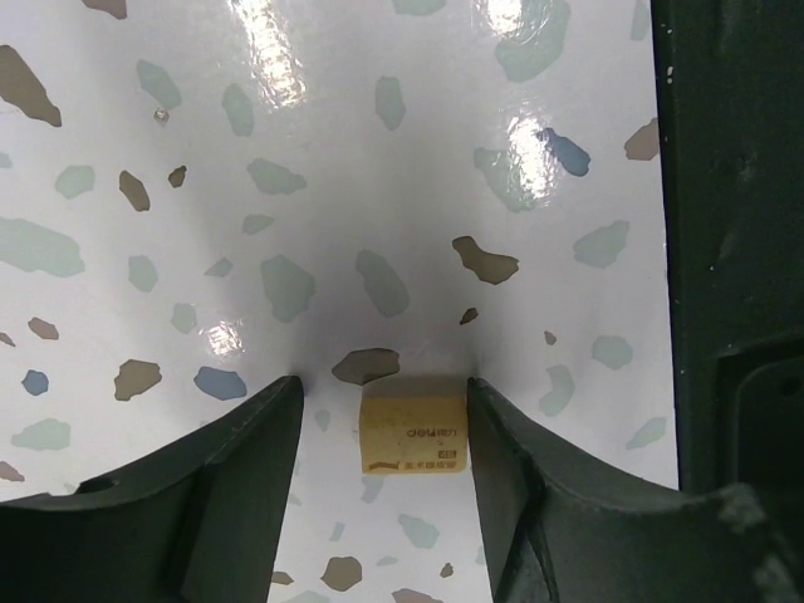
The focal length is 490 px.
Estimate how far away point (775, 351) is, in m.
0.139
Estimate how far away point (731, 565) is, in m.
0.035
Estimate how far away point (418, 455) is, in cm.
14.7
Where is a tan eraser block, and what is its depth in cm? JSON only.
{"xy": [415, 430], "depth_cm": 14.3}
